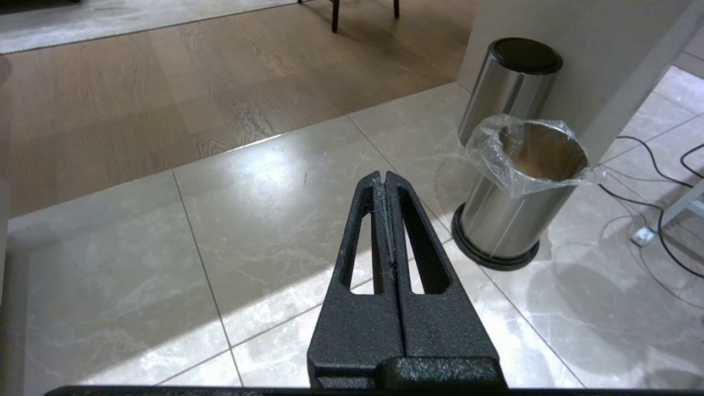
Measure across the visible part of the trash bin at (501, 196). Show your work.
True size ≈ 36.4 cm
Endpoints: (459, 247), (563, 123)
Size in pixels = √((563 − 459)² + (247 − 123)²) = 162 px
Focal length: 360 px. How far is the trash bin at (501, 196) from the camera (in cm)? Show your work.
Depth = focal length × true size / size in pixels = 360 × 36.4 / 162 = 80.9 cm
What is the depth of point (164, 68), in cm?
145.0
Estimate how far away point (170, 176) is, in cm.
103.2
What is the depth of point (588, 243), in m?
0.924
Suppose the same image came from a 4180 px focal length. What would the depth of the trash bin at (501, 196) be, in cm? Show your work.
Depth = focal length × true size / size in pixels = 4180 × 36.4 / 162 = 939.2 cm
